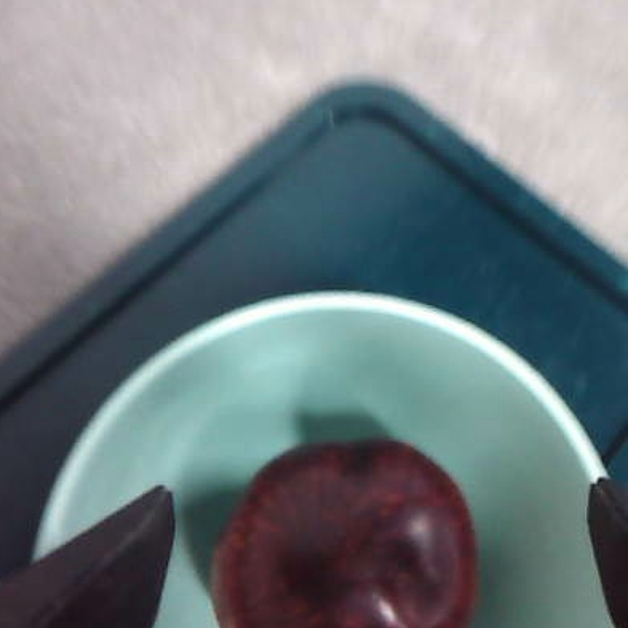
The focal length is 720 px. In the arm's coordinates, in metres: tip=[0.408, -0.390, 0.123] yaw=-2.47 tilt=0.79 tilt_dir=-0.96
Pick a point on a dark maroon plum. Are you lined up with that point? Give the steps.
Dark maroon plum: pixel (345, 571)
Where the gripper would land, going straight down: (380, 533)
Error right in the picture ≈ -0.007 m
Error up in the picture ≈ -0.007 m
Picture right, in the arm's axes = (cos(yaw), sin(yaw)) = (cos(-2.47), sin(-2.47)) = (-0.783, -0.622)
Picture up, in the arm's axes = (-sin(yaw), cos(yaw)) = (0.622, -0.783)
Move = error right × picture right + error up × picture up = -0.007 × (-0.783, -0.622) + (-0.007) × (0.622, -0.783) = (0.001, 0.010) m
New position = tip + move = (0.408, -0.390) + (0.001, 0.010) = (0.409, -0.380) m
Distance to move = √(0.001² + 0.010²) = 0.010 m
Lined up (within 0.02 m)? 0.010 < 0.02, so yes
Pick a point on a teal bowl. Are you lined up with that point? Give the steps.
Teal bowl: pixel (500, 392)
Where the gripper would land, going straight down: (380, 533)
Error right in the picture ≈ 0.031 m
Error up in the picture ≈ 0.036 m
Picture right, in the arm's axes = (cos(yaw), sin(yaw)) = (cos(-2.47), sin(-2.47)) = (-0.783, -0.622)
Picture up, in the arm's axes = (-sin(yaw), cos(yaw)) = (0.622, -0.783)
Move = error right × picture right + error up × picture up = 0.031 × (-0.783, -0.622) + 0.036 × (0.622, -0.783) = (-0.002, -0.047) m
New position = tip + move = (0.408, -0.390) + (-0.002, -0.047) = (0.406, -0.437) m
Distance to move = √((-0.002)² + (-0.047)²) = 0.047 m
Lined up (within 0.02 m)? 0.047 ≥ 0.02, so no
